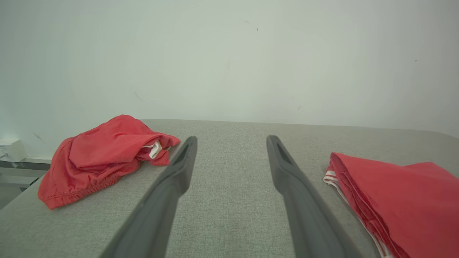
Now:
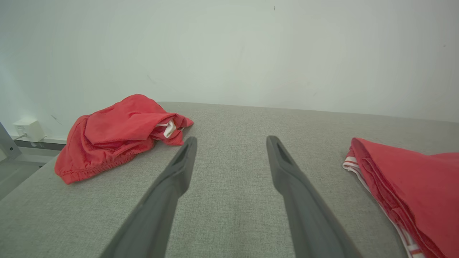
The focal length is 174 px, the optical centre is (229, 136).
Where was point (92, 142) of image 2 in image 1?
[77, 166]
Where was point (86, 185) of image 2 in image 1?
[70, 210]
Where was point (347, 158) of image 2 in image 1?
[327, 172]
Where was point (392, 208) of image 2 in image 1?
[369, 220]
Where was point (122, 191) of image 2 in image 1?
[107, 215]
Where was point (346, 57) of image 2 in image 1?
[324, 74]
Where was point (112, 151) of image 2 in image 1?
[97, 174]
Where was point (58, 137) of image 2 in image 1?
[42, 156]
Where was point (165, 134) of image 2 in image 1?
[151, 155]
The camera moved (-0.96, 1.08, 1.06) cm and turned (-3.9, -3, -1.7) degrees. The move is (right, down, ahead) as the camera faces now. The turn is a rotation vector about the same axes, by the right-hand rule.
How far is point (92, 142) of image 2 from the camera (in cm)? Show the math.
Match in image 1: (77, 166)
Lens distortion: too large to triangulate
Estimated depth ≈ 24.1 cm
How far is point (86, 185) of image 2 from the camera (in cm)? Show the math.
Match in image 1: (70, 210)
Lens distortion: too large to triangulate
Estimated depth ≈ 22.9 cm
